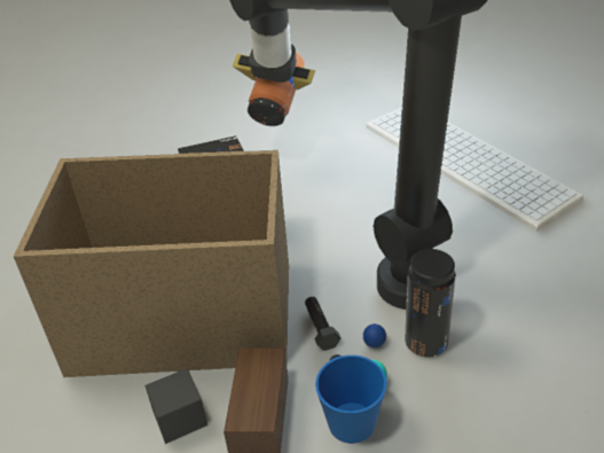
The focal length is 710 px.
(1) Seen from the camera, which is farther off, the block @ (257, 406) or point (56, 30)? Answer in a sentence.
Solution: As for the block @ (257, 406) and point (56, 30), the farther away is point (56, 30).
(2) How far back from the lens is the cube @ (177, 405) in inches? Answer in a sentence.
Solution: In this image, the depth of the cube @ (177, 405) is roughly 34.3 inches.
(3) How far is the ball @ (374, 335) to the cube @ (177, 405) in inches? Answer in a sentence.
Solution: A string stretched from the ball @ (374, 335) to the cube @ (177, 405) would measure 10.8 inches.
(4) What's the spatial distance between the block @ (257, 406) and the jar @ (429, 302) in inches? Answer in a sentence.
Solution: The block @ (257, 406) and the jar @ (429, 302) are 9.8 inches apart.
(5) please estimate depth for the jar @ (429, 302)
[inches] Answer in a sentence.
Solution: The image puts the jar @ (429, 302) at a depth of 35.2 inches.
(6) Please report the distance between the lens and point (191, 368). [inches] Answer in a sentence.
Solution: Seen from the camera, point (191, 368) lies at a depth of 38.5 inches.
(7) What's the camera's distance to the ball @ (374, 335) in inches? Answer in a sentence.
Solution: By my estimate, the ball @ (374, 335) is 38.1 inches from the camera.
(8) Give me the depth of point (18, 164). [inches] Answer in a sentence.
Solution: Looking through the camera, point (18, 164) is about 54.8 inches away.
